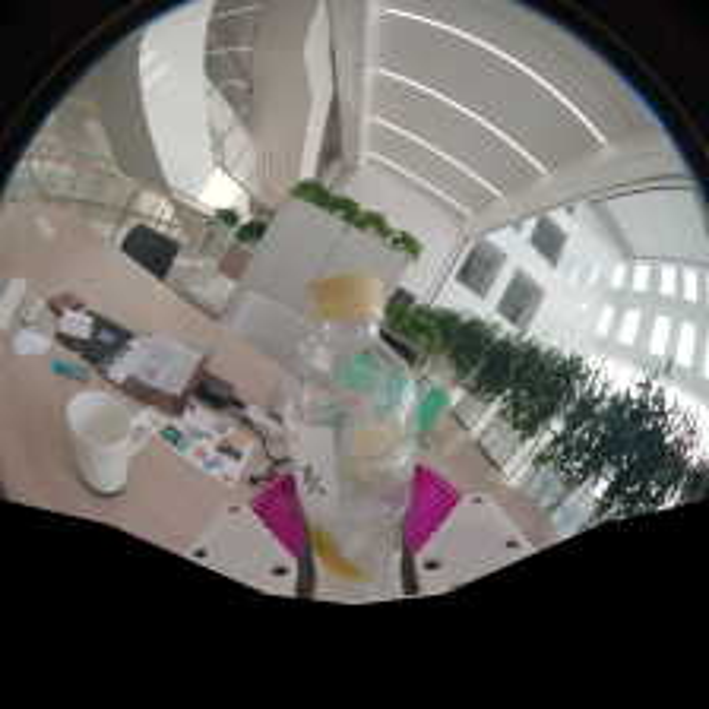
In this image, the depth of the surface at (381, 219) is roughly 9 feet.
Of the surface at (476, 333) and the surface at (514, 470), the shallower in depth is the surface at (514, 470).
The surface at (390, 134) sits 19 feet from the camera.
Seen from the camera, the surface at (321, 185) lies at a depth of 9 feet.
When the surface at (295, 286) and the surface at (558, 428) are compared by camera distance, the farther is the surface at (295, 286).
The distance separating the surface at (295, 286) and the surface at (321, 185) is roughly 4 feet.
